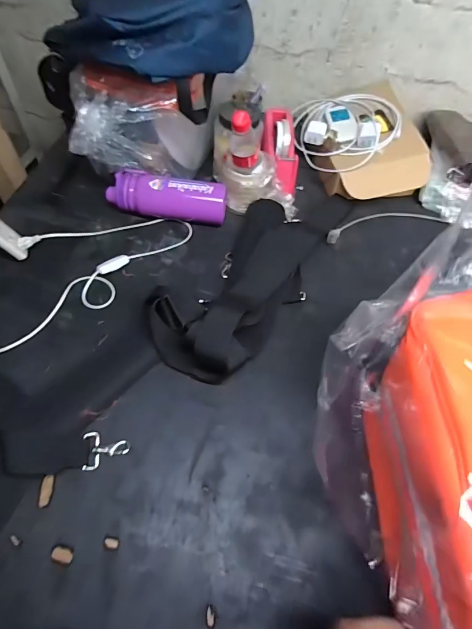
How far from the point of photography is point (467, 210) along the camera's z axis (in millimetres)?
748

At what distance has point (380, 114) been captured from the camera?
807 millimetres

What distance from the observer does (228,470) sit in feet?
1.610

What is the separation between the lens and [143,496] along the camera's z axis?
0.468m

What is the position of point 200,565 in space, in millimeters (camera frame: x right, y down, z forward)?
(-44, 307, 433)

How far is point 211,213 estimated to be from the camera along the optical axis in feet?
2.313

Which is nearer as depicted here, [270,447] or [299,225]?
[270,447]

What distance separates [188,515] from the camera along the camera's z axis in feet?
1.510

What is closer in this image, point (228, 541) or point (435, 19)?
point (228, 541)

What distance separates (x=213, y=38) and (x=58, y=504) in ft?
2.273

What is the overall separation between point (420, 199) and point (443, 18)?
40.2 centimetres

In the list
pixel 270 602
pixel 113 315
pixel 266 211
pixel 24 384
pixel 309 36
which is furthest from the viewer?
pixel 309 36

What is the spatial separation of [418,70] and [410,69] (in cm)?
1.8

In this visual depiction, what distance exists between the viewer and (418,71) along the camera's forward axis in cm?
87.3

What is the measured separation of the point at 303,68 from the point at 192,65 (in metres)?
0.508

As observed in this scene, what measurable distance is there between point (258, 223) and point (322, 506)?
1.666ft

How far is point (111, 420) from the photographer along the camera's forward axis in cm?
51.3

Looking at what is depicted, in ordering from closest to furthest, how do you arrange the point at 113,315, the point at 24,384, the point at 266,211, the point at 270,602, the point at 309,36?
the point at 270,602 < the point at 24,384 < the point at 113,315 < the point at 266,211 < the point at 309,36

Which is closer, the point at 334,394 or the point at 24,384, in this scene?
the point at 334,394

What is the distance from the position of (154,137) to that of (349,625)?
2.517 feet

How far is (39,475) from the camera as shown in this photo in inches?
18.20

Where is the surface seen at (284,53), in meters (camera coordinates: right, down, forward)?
(0.125, -0.663, 0.899)

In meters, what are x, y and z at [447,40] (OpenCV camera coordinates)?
(0.487, -0.633, 0.816)
